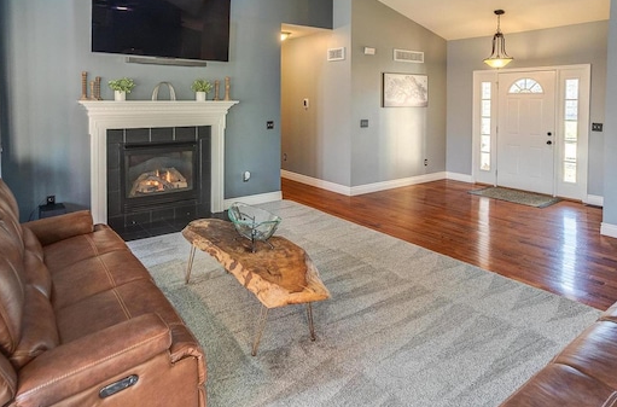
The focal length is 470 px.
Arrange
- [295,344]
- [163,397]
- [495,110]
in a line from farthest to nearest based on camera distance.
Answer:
1. [495,110]
2. [295,344]
3. [163,397]

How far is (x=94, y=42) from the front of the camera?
4622mm

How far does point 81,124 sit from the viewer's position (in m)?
4.84

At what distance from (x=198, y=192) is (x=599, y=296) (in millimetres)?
4147

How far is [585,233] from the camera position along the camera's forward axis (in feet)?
16.6

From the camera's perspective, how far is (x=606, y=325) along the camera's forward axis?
1922 millimetres

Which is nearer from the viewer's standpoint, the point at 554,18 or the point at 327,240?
the point at 327,240

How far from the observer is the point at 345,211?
238 inches

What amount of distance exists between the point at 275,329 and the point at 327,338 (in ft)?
1.08

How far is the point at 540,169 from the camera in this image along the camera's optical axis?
711cm

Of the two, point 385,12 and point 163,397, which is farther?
point 385,12

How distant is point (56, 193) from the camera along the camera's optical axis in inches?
189

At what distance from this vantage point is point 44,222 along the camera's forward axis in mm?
2987

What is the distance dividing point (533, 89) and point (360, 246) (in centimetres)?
431

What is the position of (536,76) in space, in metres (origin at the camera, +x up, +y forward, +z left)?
(1.85, 6.91, -3.34)

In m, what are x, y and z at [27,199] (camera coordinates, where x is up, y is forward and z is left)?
(0.04, 4.67, 2.86)

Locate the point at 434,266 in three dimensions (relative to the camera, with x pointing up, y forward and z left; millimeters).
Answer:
(-534, 3989, -1066)

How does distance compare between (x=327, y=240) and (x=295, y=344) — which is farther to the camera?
(x=327, y=240)

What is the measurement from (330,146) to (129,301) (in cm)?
547

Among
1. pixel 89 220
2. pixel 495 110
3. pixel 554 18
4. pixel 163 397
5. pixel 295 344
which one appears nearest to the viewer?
pixel 163 397

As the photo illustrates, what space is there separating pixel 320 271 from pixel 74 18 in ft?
11.6

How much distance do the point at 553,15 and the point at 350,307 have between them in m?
5.25

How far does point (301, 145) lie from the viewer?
7.95 meters
